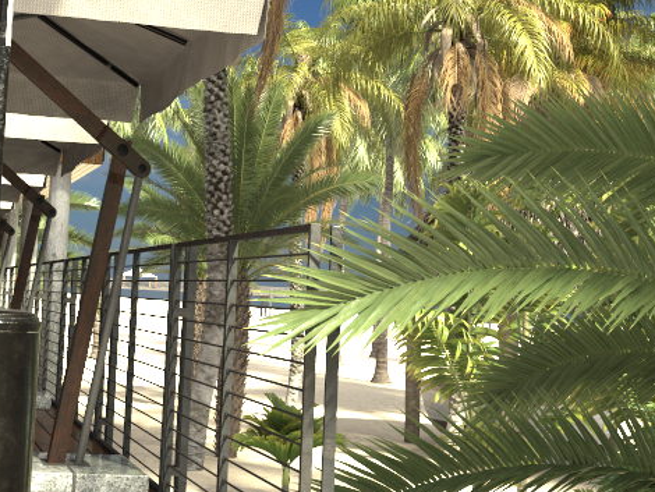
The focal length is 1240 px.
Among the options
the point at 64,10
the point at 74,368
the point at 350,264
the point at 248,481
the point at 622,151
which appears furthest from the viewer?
the point at 248,481

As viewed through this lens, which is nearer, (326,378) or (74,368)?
(326,378)

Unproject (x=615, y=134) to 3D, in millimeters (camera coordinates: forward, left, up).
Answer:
(4370, -984, 388)

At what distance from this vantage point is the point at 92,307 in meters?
5.04

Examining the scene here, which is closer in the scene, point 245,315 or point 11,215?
point 245,315

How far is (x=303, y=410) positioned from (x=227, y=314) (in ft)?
2.82

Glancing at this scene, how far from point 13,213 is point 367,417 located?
10408 mm

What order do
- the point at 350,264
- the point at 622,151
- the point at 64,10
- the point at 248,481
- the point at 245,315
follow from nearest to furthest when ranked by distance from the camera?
1. the point at 350,264
2. the point at 64,10
3. the point at 622,151
4. the point at 248,481
5. the point at 245,315

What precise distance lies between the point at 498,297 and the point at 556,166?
1444mm

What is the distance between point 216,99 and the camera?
18.6 meters

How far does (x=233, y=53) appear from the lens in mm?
4556

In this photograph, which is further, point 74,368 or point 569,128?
point 74,368

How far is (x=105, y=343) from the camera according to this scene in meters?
5.07

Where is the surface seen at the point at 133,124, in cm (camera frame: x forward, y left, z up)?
(4819, 766, 478)

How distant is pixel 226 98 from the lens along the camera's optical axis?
61.2ft

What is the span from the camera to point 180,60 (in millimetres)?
5438

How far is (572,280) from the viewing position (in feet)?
10.5

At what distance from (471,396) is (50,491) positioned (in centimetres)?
181

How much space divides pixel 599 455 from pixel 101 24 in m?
2.92

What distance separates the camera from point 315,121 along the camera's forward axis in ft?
67.8

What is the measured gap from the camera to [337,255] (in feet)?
10.7

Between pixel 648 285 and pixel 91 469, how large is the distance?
253 centimetres

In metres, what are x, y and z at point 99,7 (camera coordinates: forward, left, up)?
(3.92, 0.74, 0.77)
